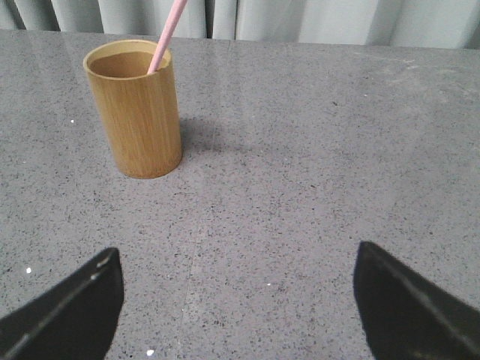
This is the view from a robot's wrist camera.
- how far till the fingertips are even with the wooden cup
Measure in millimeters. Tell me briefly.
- Roughly 246 millimetres ahead of the tips.
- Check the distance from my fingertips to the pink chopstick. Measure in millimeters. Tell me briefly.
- Roughly 259 millimetres.
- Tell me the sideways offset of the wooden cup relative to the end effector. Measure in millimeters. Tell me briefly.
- Maybe 99 millimetres left.
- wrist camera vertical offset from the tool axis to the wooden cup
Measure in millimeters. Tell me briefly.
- It's 11 millimetres up.
